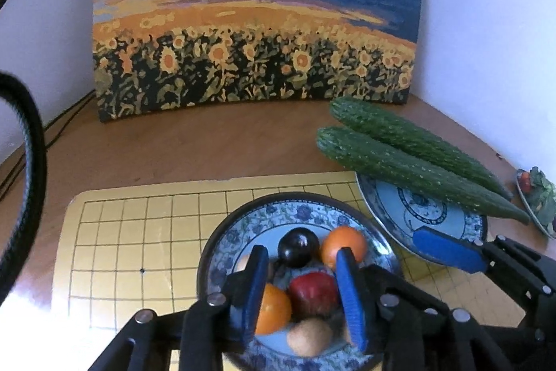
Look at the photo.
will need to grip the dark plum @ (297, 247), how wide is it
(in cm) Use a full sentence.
The dark plum @ (297, 247) has a width of 2.8 cm.
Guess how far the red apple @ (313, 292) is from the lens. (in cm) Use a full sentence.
The camera is separated from the red apple @ (313, 292) by 13.3 cm.
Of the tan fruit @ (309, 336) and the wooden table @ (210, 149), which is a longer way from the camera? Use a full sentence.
Given the tan fruit @ (309, 336) and the wooden table @ (210, 149), the farther one from the lens is the wooden table.
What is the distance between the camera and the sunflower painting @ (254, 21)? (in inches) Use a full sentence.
The sunflower painting @ (254, 21) is at a depth of 9.5 in.
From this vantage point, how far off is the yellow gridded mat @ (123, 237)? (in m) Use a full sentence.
The yellow gridded mat @ (123, 237) appears at a camera distance of 0.153 m.
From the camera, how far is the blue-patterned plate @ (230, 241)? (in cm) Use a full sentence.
The blue-patterned plate @ (230, 241) is at a depth of 16.5 cm.
